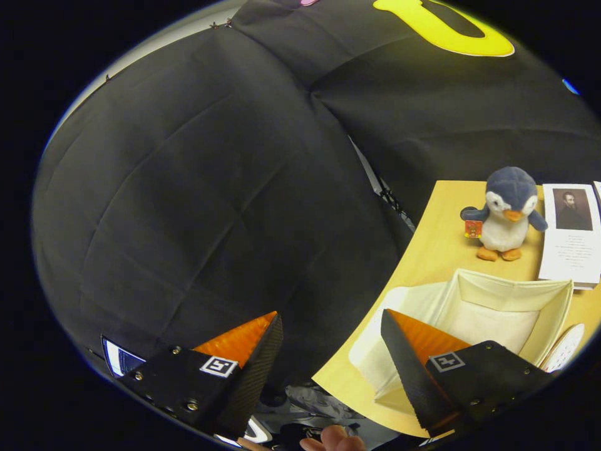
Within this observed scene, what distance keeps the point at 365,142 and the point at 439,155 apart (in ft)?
1.060

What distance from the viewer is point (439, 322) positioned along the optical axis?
202 mm

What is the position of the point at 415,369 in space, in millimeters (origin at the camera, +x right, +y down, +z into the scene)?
(49, 77, 60)

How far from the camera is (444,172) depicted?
0.582 metres

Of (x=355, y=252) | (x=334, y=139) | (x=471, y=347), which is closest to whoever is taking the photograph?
(x=471, y=347)

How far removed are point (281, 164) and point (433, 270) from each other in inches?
23.99

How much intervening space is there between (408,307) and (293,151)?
66.8cm

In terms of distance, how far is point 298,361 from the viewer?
2.803ft

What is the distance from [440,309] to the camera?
8.32 inches

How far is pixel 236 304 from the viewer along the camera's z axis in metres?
0.697

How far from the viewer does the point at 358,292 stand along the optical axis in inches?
37.39

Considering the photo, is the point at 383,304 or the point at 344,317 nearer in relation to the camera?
the point at 383,304

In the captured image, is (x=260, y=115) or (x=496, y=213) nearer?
(x=496, y=213)

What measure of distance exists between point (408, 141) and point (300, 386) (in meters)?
1.489

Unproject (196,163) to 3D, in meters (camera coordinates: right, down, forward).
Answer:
(-0.338, -0.225, 0.572)

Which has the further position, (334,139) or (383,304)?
(334,139)

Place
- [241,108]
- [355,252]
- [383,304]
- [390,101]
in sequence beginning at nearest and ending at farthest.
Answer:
[383,304], [390,101], [241,108], [355,252]

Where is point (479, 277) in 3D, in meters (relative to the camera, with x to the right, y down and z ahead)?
(0.248, 0.082, 0.197)

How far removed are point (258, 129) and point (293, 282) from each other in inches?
26.35

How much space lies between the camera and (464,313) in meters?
0.267

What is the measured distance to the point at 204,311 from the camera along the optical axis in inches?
25.29

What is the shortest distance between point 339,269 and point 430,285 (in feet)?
1.705

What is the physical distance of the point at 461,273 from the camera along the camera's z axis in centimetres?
22.0
